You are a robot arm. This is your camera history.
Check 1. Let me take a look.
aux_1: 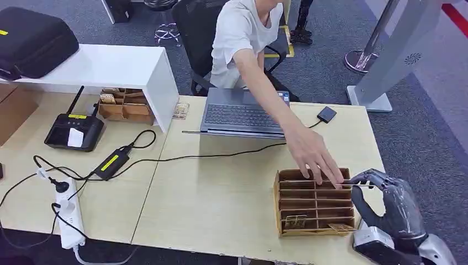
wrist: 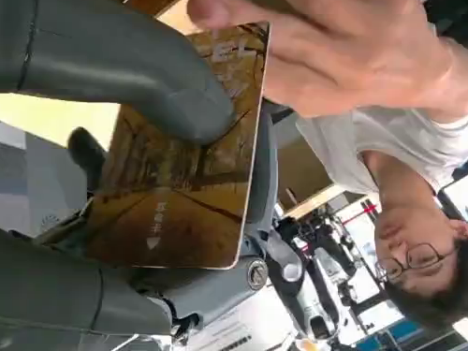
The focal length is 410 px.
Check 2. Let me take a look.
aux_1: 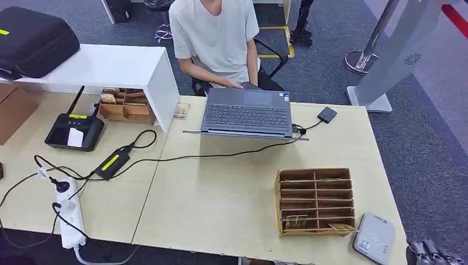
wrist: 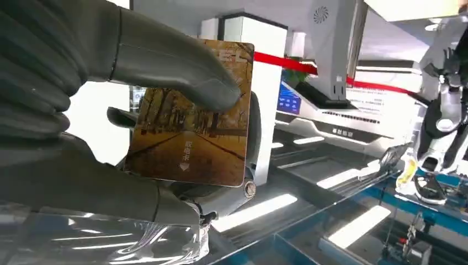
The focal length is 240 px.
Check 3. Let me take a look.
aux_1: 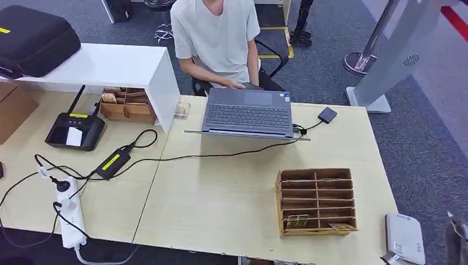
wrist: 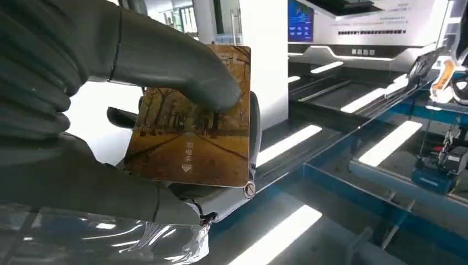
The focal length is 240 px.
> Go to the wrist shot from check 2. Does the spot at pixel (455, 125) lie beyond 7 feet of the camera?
No.
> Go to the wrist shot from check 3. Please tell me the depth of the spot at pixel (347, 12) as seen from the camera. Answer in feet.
4 feet.
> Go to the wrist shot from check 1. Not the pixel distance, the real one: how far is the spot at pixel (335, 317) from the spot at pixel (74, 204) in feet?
4 feet.
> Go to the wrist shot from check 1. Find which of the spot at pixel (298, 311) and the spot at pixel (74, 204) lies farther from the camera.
The spot at pixel (298, 311).
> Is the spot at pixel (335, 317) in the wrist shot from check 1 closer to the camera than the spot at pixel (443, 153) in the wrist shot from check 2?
No.
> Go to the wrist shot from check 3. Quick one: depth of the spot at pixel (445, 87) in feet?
6 feet.
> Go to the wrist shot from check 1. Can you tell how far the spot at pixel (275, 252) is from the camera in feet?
6 feet.
